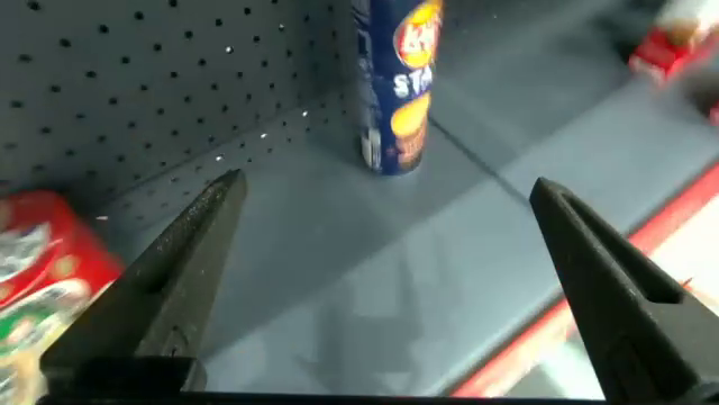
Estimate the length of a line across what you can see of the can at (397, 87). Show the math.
Actual size ≈ 6.2 cm
Edge pixels: (360, 87), (430, 87)
Size in pixels = 430 - 360 = 70 px
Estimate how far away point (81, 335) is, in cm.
6.9
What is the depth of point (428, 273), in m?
0.334
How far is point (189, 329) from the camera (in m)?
0.088
